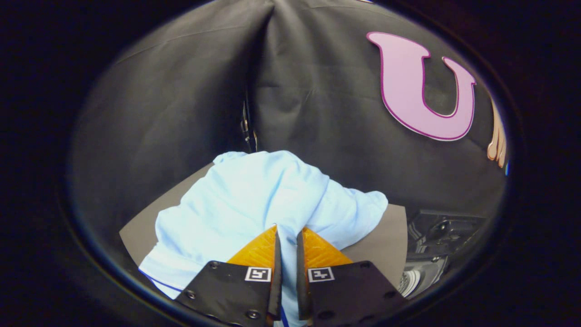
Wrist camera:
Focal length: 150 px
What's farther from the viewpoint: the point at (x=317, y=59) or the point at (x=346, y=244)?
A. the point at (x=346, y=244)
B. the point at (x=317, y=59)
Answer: B
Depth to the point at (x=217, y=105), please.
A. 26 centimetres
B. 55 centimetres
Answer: A
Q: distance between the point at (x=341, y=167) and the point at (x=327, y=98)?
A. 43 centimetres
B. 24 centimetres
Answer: B
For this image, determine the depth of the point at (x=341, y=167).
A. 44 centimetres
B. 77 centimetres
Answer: A
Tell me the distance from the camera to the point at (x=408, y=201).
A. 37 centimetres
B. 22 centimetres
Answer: A
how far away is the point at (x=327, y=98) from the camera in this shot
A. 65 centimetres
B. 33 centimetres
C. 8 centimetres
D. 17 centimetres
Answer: B
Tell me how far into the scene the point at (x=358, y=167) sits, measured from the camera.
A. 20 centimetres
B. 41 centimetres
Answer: B
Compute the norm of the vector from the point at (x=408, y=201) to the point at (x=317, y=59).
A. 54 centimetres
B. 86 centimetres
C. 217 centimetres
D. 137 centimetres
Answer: A
